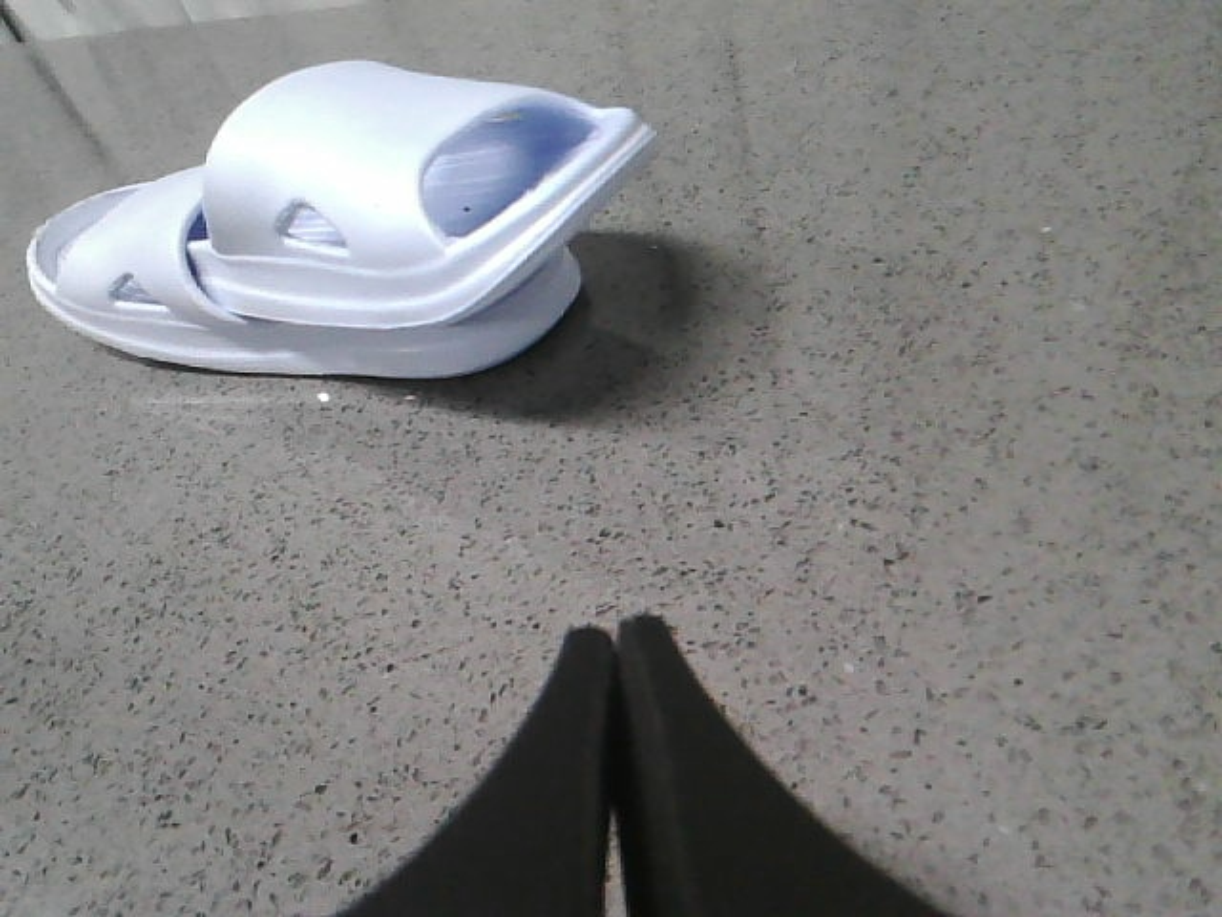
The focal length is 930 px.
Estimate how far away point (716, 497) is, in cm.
25.8
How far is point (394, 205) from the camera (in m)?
0.250
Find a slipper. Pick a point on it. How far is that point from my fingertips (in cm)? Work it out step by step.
Where the fingertips would meet: at (623, 692), depth ≈ 11.7 cm
Slipper: at (375, 220), depth ≈ 25.3 cm
Forward = object depth - fingertip depth = 25.3 - 11.7 = 13.6 cm
Right of the fingertips ≈ -6.6 cm
Down from the fingertips ≈ -9.1 cm
Total distance = √(forward² + right² + down²) = √(13.6² + (-6.6)² + (-9.1)²) = 17.6 cm
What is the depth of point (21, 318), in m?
0.446
